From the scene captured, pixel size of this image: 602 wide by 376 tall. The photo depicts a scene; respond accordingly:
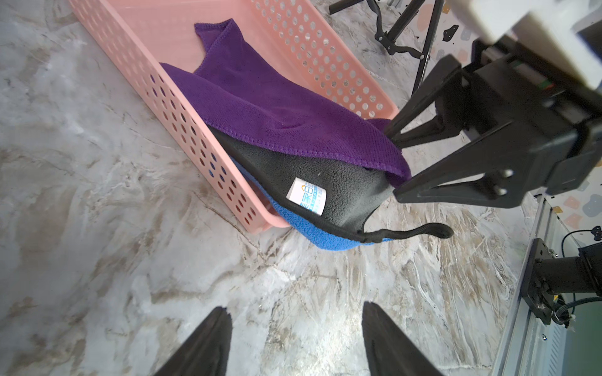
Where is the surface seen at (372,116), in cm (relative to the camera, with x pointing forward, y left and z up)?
(31.1, -11.0, 10.8)

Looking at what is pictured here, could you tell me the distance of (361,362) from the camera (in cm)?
23.3

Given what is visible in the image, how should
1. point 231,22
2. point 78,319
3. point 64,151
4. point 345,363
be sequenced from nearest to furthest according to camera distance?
point 78,319, point 64,151, point 345,363, point 231,22

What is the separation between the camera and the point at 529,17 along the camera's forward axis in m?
0.085

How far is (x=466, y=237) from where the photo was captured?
39.7 cm

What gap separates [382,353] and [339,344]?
18.7 cm

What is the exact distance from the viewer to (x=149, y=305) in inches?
6.91

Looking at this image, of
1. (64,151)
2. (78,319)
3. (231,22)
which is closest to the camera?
(78,319)

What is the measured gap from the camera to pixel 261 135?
0.182 metres

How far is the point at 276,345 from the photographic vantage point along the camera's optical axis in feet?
0.670

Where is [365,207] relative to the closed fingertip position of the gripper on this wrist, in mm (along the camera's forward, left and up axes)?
(69, -52, 41)

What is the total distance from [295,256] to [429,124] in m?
0.181

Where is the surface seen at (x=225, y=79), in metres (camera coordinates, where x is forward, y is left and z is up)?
(0.269, 0.093, 0.137)

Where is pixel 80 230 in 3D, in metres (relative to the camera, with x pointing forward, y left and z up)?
(0.174, 0.180, -0.028)

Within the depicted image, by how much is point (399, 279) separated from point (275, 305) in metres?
0.184

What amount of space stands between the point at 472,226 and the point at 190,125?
1.681ft

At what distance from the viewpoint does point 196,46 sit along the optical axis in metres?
0.283

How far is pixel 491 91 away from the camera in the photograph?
0.134 metres

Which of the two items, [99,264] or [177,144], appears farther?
[177,144]

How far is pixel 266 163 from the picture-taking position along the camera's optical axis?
0.177 meters

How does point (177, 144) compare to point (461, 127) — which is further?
point (177, 144)

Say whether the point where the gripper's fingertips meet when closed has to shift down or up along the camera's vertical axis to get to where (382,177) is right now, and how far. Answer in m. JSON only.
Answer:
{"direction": "up", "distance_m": 0.062}

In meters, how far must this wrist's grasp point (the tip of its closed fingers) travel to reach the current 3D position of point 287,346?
0.145

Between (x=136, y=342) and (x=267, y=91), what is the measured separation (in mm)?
274

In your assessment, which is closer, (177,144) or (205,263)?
(205,263)

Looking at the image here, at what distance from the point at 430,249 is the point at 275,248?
0.265 m

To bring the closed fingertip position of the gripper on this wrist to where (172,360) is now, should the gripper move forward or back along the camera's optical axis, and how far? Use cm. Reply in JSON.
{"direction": "back", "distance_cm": 3.2}
